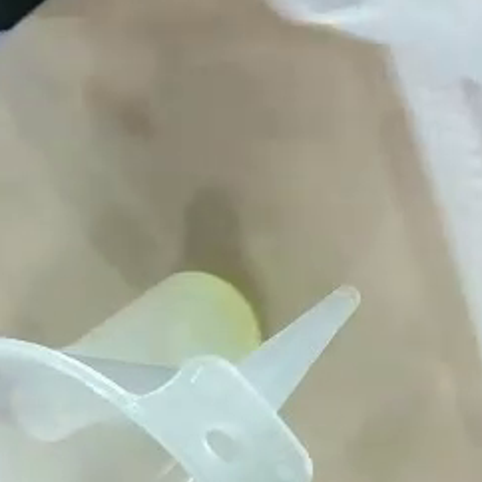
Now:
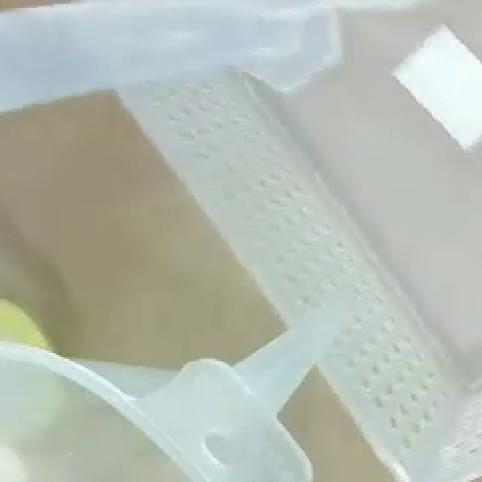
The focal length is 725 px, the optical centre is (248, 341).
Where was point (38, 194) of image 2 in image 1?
[214, 138]
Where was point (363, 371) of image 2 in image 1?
out of view
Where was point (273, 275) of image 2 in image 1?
out of view
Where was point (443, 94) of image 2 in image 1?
out of view
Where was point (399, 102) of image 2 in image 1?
out of view
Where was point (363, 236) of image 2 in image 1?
out of view
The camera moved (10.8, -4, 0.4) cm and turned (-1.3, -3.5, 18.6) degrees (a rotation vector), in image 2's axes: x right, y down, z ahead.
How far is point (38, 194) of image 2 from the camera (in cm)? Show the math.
Same point in image 1: (214, 138)
Lens distortion: too large to triangulate
Depth by eye ≈ 49.0 cm
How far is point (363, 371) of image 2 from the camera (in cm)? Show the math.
Same point in image 1: out of view, so can't triangulate
Depth by eye ≈ 33.5 cm
